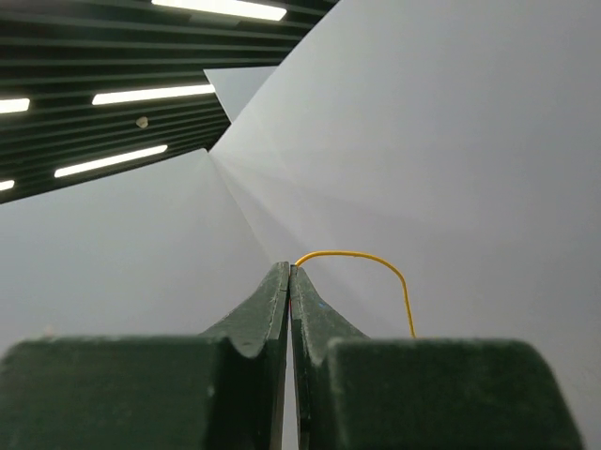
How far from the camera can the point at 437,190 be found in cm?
62.6

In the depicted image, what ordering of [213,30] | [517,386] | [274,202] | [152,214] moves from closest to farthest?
[517,386]
[152,214]
[274,202]
[213,30]

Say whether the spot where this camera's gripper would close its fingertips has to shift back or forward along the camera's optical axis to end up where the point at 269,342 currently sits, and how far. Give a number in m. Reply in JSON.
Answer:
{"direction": "back", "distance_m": 0.076}

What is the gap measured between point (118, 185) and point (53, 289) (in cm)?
25.0

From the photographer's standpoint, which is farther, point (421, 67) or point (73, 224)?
point (73, 224)

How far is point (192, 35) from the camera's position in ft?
7.895

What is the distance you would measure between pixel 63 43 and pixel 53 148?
1020 mm

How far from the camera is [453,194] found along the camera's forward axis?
2.011 feet

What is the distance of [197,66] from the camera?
2.727 meters

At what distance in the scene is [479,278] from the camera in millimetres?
647

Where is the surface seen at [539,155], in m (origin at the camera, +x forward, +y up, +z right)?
(0.521, 0.105, 0.353)

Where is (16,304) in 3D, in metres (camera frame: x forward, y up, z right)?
(0.612, -0.128, -0.466)

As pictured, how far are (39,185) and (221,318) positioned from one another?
8.973 feet

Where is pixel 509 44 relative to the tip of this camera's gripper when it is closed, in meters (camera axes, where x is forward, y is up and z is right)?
(0.335, 0.263, 0.289)

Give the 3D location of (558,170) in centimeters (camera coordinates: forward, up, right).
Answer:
(51.7, 8.3, 37.7)

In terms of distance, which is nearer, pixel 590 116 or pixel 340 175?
pixel 590 116

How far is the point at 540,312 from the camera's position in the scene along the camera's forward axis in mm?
609

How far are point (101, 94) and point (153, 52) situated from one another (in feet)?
1.392

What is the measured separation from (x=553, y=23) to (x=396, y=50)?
0.655ft

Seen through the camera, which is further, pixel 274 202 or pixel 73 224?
pixel 274 202

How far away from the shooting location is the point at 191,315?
79.4 cm

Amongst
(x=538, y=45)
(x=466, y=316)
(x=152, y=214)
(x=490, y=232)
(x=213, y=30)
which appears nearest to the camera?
(x=538, y=45)

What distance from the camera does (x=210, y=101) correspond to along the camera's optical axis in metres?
3.326

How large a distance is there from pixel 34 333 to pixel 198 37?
237.4 cm

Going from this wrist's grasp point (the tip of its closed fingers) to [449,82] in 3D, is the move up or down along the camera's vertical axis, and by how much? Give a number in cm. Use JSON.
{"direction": "up", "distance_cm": 23.4}

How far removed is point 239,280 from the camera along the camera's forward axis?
2.962ft

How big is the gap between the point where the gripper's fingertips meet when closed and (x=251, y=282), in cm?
78.9
